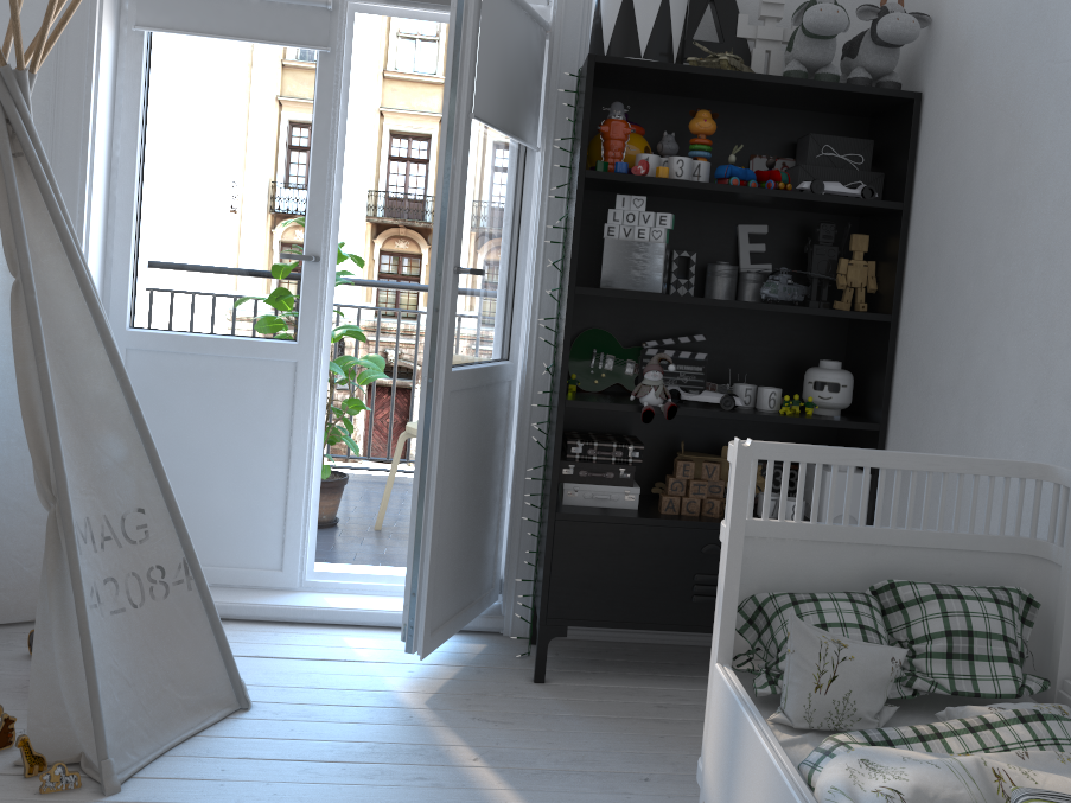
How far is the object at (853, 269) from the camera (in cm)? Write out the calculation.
Edges: (860, 234), (854, 310)
Real size: about 21.9 cm
Size in pixels = sqrt((860 - 854)^2 + (310 - 234)^2) = 76 px
Focal length: about 1050 px
Distance from the camera = focal length * real size / size in pixels = 1050 * 21.9 / 76 = 302.6 cm
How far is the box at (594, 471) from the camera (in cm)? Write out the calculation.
Edges: (560, 471), (635, 474)
Real size: about 21.1 cm
Size in pixels = sqrt((635 - 560)^2 + (474 - 471)^2) = 75 px
Distance from the camera = focal length * real size / size in pixels = 1050 * 21.1 / 75 = 295.4 cm
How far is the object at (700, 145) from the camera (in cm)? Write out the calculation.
Edges: (703, 109), (702, 182)
Real size: about 20.2 cm
Size in pixels = sqrt((703 - 702)^2 + (182 - 109)^2) = 73 px
Distance from the camera = focal length * real size / size in pixels = 1050 * 20.2 / 73 = 290.5 cm
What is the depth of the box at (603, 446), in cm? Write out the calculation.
Edges: (564, 446), (643, 450)
Real size: about 22.6 cm
Size in pixels = sqrt((643 - 564)^2 + (450 - 446)^2) = 79 px
Distance from the camera = focal length * real size / size in pixels = 1050 * 22.6 / 79 = 300.4 cm
